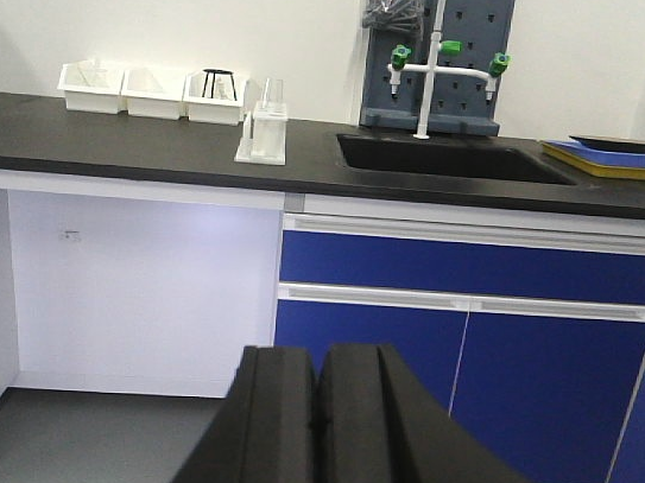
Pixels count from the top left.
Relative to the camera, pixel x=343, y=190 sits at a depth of 107 cm.
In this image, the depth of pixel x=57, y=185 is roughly 106 cm.
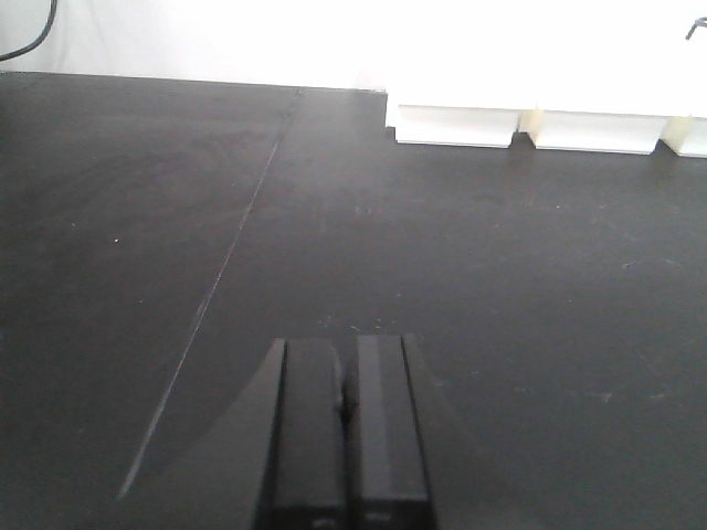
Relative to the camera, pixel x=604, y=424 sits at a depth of 29 cm.
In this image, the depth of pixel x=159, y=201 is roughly 49 cm.
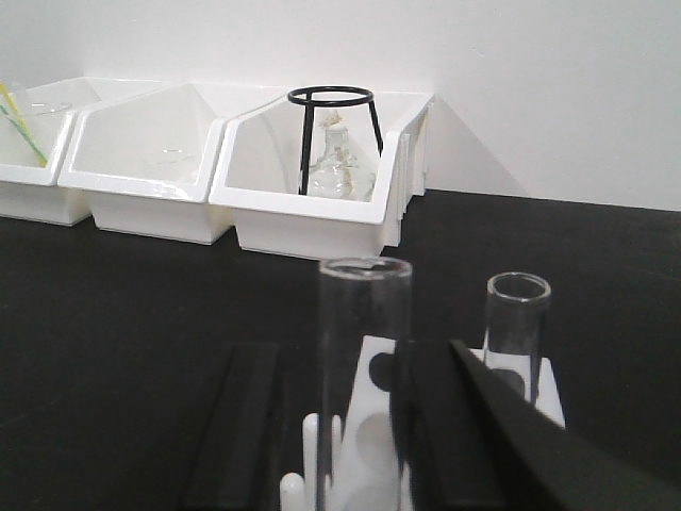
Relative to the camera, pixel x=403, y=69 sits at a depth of 58 cm.
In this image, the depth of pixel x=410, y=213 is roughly 56 cm.
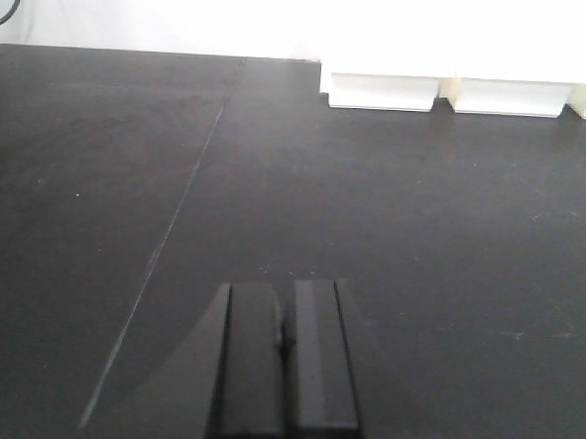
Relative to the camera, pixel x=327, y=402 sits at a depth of 8 cm.
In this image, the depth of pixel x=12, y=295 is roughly 32 cm.
